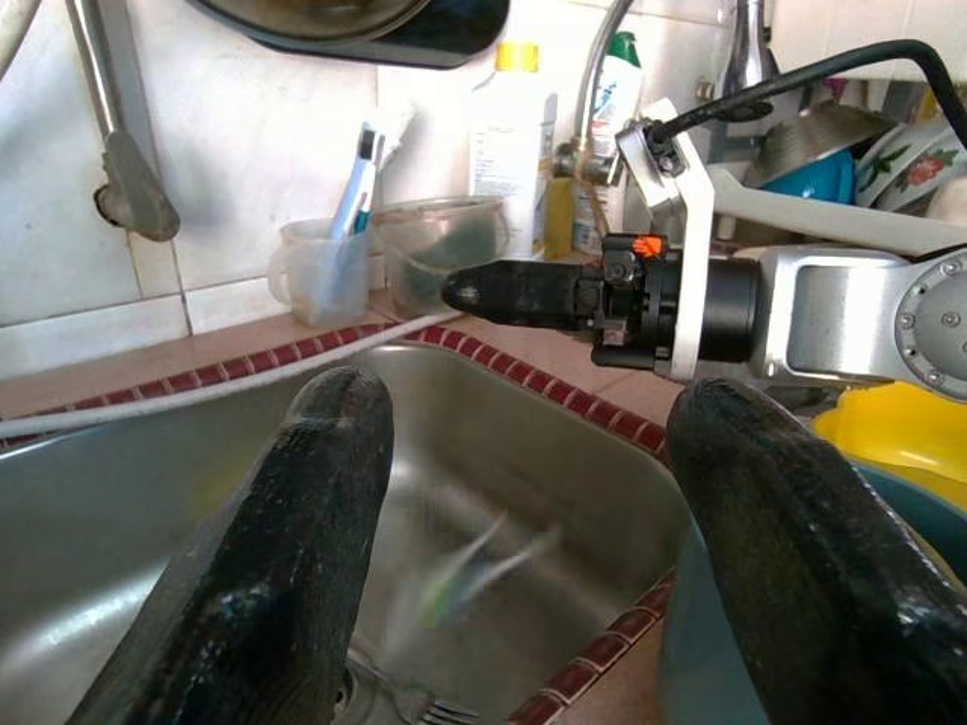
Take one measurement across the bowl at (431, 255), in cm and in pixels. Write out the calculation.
Actual span ~ 11.1 cm
Edges: (386, 265), (507, 239)
Span in the image = sqrt((507 - 386)**2 + (265 - 239)**2) = 124 px
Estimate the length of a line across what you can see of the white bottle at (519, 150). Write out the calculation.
Actual span ~ 7.7 cm
Edges: (470, 146), (552, 153)
Span in the image = sqrt((552 - 470)**2 + (153 - 146)**2) = 82 px
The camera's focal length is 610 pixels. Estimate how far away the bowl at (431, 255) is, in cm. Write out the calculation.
Depth = focal length * actual span / span in the image = 610 * 11.1 / 124 = 54.6 cm
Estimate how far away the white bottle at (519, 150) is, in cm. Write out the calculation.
Depth = focal length * actual span / span in the image = 610 * 7.7 / 82 = 57.3 cm
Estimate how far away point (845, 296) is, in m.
0.241
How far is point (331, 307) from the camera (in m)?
0.507
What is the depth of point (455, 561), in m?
0.490
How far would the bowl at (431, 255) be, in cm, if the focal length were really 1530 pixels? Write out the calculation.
Depth = focal length * actual span / span in the image = 1530 * 11.1 / 124 = 137.0 cm
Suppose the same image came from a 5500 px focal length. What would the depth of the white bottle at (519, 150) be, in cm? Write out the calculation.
Depth = focal length * actual span / span in the image = 5500 * 7.7 / 82 = 516.5 cm
